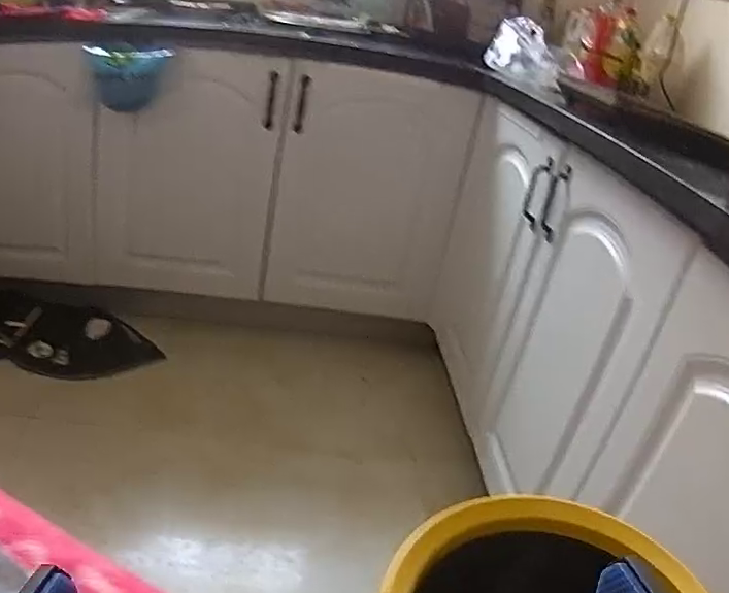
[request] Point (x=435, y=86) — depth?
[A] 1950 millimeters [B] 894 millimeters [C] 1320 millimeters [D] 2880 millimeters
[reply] [C] 1320 millimeters
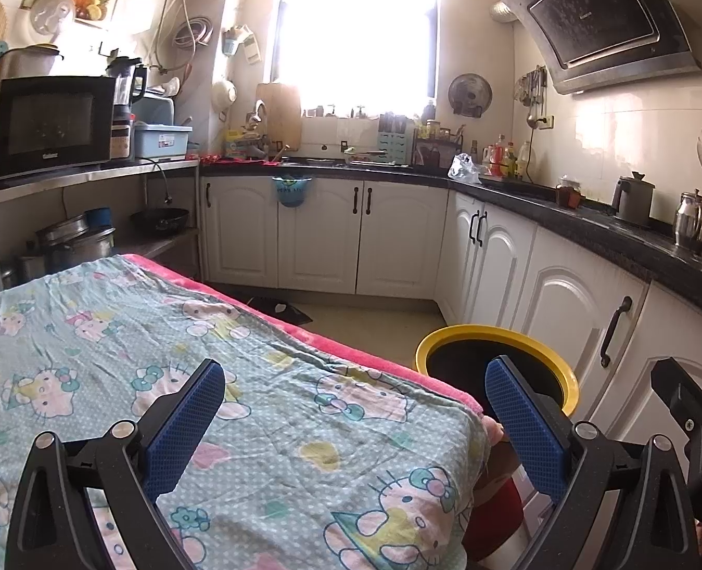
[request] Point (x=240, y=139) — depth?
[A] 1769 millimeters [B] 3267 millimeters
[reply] [A] 1769 millimeters
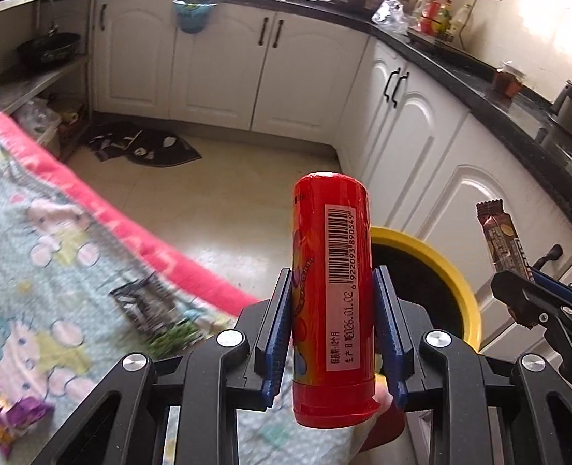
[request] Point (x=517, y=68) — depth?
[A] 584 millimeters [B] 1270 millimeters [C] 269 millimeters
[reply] [A] 584 millimeters
